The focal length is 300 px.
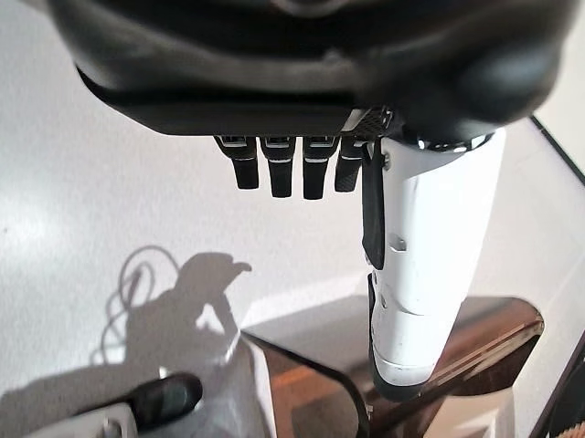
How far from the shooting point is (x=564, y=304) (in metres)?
0.912

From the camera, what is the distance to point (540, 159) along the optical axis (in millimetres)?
1238

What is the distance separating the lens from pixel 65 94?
59.7 centimetres

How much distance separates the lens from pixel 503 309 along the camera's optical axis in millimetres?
326

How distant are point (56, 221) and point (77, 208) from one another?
0.119ft

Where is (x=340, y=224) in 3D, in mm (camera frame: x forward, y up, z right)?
(708, -22, 98)

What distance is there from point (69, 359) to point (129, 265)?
15.4 centimetres

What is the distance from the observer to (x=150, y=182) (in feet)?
1.915

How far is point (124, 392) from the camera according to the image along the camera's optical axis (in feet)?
1.441

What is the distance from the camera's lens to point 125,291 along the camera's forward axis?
493 millimetres

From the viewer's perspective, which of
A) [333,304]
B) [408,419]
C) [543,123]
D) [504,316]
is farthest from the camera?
[543,123]

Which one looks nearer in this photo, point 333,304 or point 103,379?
point 103,379

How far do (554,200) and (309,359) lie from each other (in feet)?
4.337

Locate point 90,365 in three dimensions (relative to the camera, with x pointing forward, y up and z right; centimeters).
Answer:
(43.9, -22.5, -31.0)

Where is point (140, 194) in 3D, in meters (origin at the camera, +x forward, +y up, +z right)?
(0.567, 0.039, -0.306)

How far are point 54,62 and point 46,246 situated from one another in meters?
0.413

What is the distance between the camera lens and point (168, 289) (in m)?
0.518

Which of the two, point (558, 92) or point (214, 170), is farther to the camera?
point (558, 92)

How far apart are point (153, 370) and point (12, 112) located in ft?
1.770

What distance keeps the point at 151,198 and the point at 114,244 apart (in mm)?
106

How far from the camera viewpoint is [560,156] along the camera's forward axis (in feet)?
4.339

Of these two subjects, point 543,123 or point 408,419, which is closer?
point 408,419

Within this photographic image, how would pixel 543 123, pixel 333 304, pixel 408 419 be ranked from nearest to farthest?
pixel 408 419, pixel 333 304, pixel 543 123
